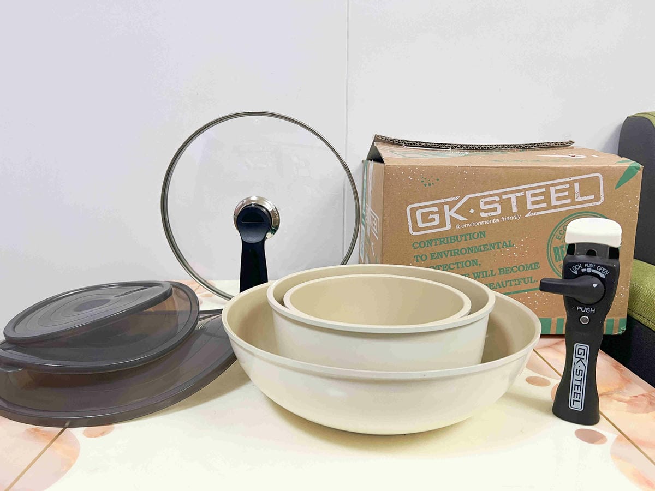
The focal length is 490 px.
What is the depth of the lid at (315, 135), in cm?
66.3
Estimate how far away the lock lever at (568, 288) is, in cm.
38.8
